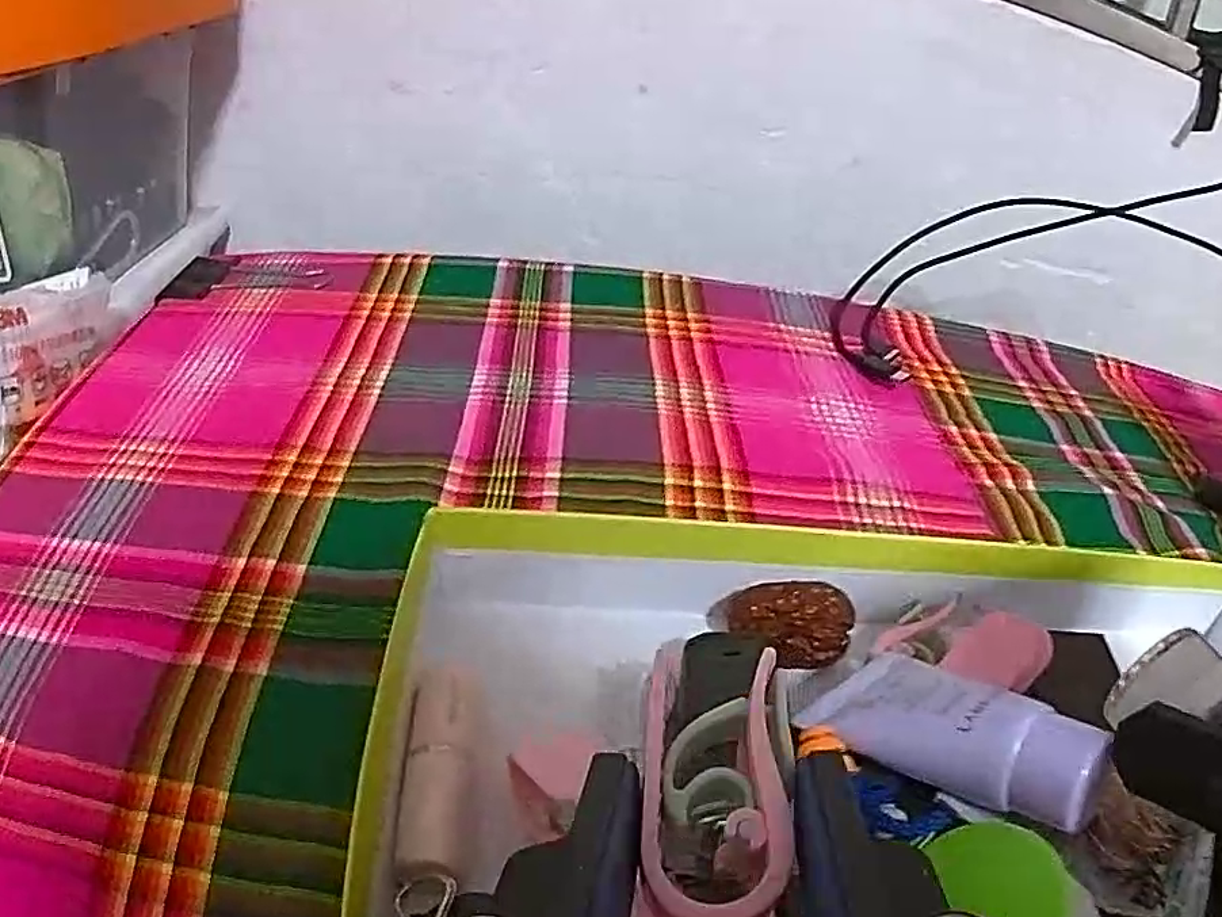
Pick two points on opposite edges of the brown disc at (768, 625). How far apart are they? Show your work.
True size: about 3.8 cm
Endpoints: (713, 625), (854, 625)
Size in the image = 854 - 713 = 141 px
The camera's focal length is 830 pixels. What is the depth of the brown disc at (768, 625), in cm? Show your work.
Distance = focal length * true size / size in the image = 830 * 3.8 / 141 = 22.4 cm
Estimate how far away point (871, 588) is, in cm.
23.8
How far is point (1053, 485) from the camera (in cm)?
33.8
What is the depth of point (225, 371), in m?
0.301
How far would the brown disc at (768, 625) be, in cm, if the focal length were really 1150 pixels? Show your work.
Distance = focal length * true size / size in the image = 1150 * 3.8 / 141 = 31.0 cm
